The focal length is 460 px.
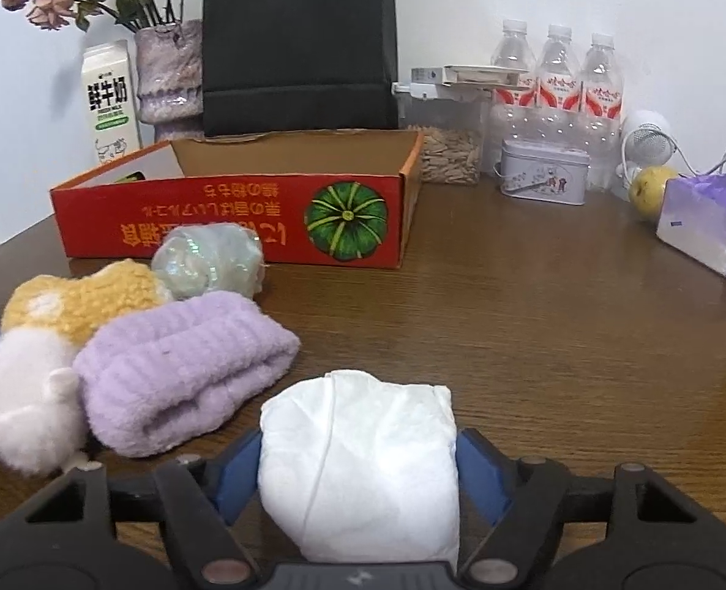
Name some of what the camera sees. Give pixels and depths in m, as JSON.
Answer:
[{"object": "bench", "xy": [544, 317], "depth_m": 0.270}]

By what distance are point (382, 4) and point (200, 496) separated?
21.01 inches

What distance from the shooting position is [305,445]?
0.381ft

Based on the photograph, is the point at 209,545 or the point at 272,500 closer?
the point at 209,545

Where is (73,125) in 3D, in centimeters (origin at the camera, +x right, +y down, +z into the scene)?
(-57.6, -35.3, 73.4)

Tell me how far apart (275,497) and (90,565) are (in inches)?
2.53

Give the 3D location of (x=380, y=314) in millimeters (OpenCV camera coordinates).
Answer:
(11, 12, 276)

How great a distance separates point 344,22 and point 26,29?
0.754 m

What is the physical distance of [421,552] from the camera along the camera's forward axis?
0.102 m

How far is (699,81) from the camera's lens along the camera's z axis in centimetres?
47.5

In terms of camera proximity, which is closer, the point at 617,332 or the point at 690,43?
the point at 617,332

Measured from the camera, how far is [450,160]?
532 mm

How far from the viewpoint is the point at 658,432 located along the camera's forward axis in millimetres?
178

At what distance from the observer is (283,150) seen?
1.716ft

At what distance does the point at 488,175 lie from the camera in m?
0.571

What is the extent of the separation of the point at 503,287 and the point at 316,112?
14.01 inches

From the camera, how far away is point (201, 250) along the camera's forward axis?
241 millimetres

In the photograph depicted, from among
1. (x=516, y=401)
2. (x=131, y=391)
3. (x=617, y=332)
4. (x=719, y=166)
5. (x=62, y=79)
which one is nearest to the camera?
(x=131, y=391)
